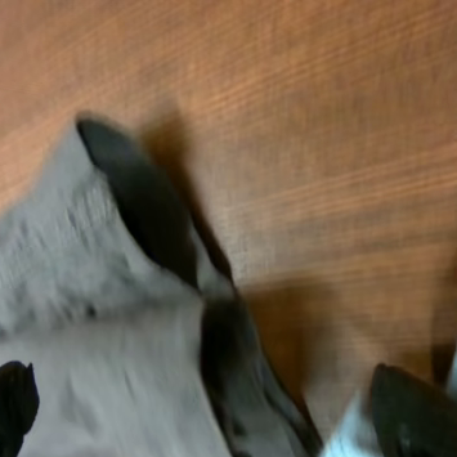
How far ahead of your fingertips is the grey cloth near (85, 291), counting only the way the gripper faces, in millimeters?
78 millimeters
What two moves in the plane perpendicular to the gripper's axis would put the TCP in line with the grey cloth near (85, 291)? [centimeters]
left 5.0 centimeters; down 2.6 centimeters
